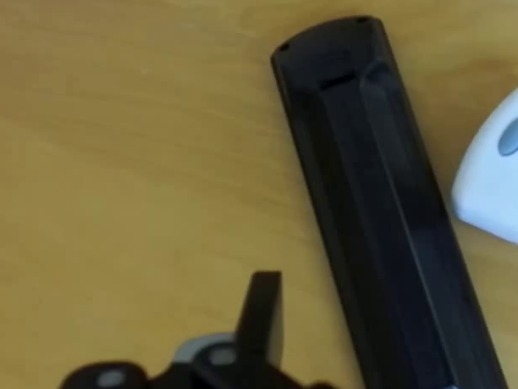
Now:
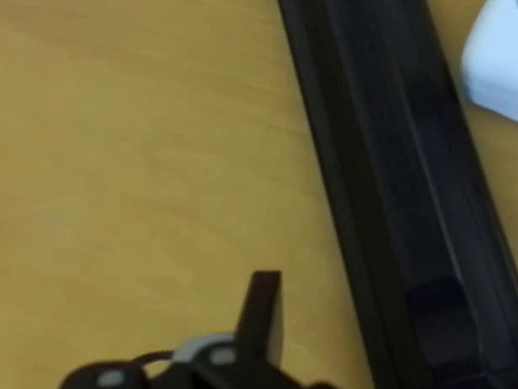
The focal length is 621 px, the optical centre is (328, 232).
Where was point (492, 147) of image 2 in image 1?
[478, 256]
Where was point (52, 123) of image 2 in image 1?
[86, 229]
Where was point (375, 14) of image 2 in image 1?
[378, 152]
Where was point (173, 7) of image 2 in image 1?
[191, 121]
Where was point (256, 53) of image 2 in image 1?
[268, 167]
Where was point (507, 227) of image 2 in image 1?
[491, 326]
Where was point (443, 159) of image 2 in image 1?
[440, 280]
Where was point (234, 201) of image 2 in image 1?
hidden
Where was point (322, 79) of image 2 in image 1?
[335, 207]
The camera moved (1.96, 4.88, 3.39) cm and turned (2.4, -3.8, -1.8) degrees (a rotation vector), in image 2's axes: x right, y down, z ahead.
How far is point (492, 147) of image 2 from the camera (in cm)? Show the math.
Match in image 1: (478, 256)
Lens distortion: small
With the camera's turn undone = (478, 256) rotated by (-2.4, 3.8, 1.8) degrees = (522, 288)
Parallax in y = 288 - 147 = 141 px
Pixels from centre = 288 - 232 = 56 px
Depth = (focal length * move down - pixels from centre * move ahead) / parallax = (621 * 4.88 - 56 * 3.39) / 141 = (3030.48 - 189.84) / 141 = 2840.64 / 141 = 20.1 cm
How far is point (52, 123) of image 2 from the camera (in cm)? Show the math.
Match in image 1: (86, 229)
Lens distortion: small
With the camera's turn undone = (86, 229) rotated by (-2.4, 3.8, 1.8) degrees = (132, 248)
Parallax in y = 248 - 123 = 125 px
Pixels from centre = 248 - 232 = 16 px
Depth = (focal length * move down - pixels from centre * move ahead) / parallax = (621 * 4.88 - 16 * 3.39) / 125 = (3030.48 - 54.24) / 125 = 2976.24 / 125 = 23.8 cm
